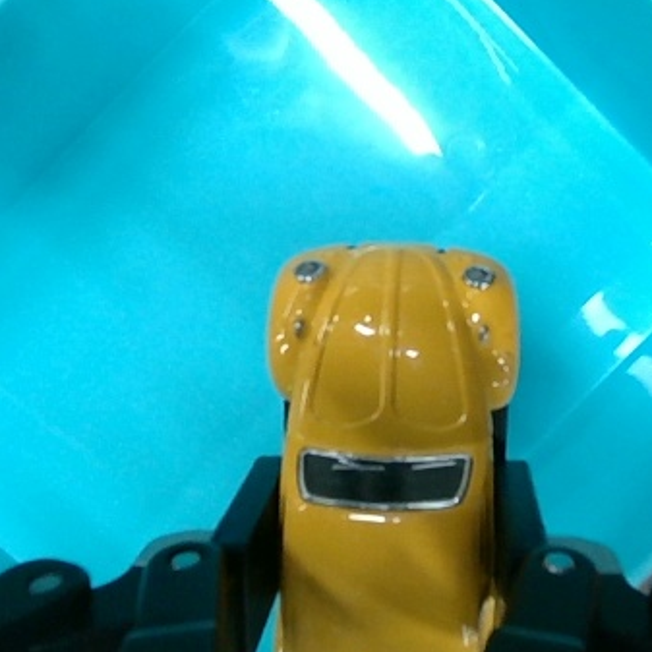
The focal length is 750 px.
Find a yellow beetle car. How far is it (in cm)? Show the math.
Location: (389, 337)
Opposite edges: (281, 472), (492, 472)
Size in pixels = 492 - 281 = 211 px
Actual size ≈ 3.7 cm
Depth = focal length × actual size / size in pixels = 750 × 3.7 / 211 = 13.2 cm
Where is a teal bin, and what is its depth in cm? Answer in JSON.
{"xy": [326, 14], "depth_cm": 29.3}
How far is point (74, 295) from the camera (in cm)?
29.9
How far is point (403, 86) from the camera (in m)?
0.298
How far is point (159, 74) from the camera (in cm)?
29.0
